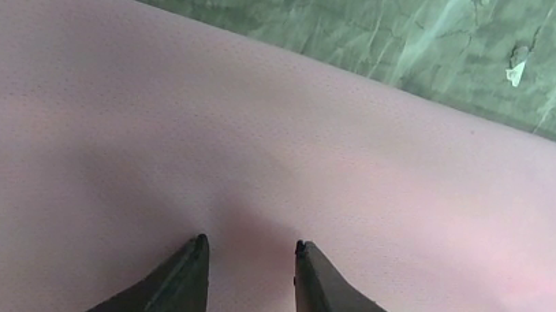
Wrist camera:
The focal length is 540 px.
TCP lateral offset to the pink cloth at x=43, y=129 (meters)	0.05 left
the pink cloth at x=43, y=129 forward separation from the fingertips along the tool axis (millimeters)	6
